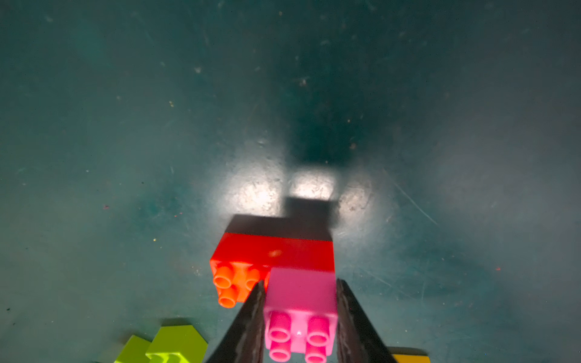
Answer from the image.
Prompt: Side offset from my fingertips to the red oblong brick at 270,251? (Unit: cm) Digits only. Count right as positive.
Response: -1.3

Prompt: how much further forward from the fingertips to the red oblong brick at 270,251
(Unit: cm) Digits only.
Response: 2.0

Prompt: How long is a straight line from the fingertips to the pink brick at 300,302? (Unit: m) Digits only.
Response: 0.011

